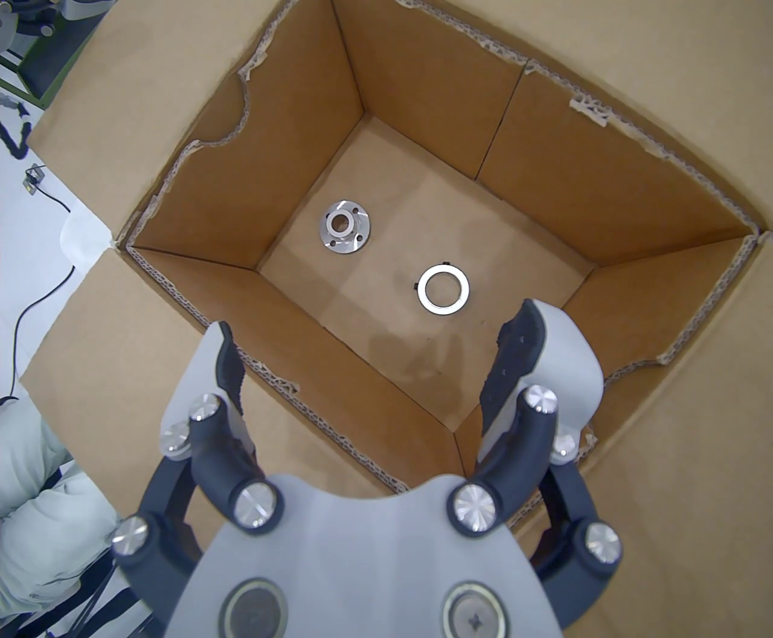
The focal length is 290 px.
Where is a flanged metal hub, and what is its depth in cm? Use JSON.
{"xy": [344, 225], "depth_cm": 31.2}
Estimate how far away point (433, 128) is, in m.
0.255
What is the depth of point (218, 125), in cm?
19.0
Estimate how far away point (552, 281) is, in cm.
27.9
